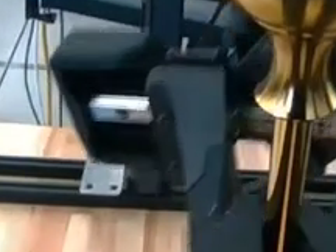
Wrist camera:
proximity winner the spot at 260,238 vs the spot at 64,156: the spot at 260,238
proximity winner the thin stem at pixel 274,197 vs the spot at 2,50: the thin stem at pixel 274,197
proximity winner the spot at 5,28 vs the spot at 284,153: the spot at 284,153
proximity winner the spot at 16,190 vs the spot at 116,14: the spot at 16,190
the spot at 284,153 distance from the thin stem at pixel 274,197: 9 millimeters
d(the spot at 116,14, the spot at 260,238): 977 millimeters
